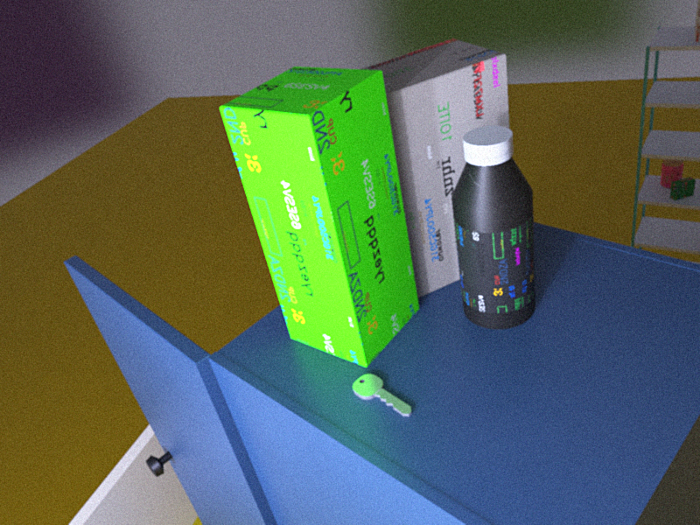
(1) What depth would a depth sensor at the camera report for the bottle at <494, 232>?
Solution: 15.7 inches
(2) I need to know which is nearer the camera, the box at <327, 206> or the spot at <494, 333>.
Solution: the box at <327, 206>
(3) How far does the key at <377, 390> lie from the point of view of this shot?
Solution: 16.2 inches
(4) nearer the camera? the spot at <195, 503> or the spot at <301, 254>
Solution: the spot at <301, 254>
